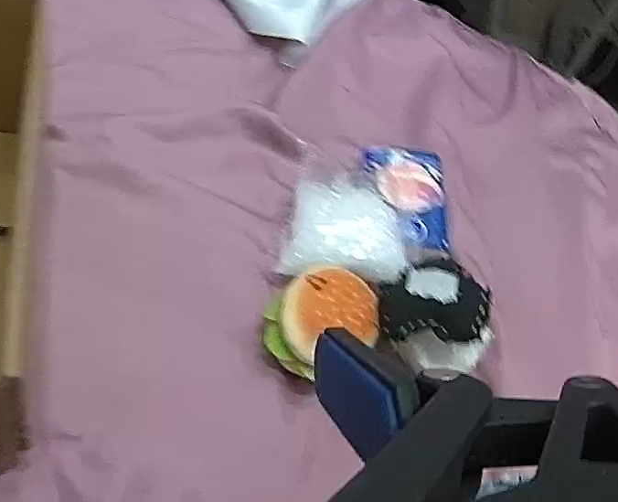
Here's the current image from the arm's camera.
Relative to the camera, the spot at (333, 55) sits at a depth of 505 mm.
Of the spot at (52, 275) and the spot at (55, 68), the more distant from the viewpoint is the spot at (55, 68).
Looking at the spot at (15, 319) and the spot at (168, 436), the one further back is the spot at (168, 436).
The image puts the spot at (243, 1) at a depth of 493 mm.
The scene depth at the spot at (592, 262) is 495 mm.
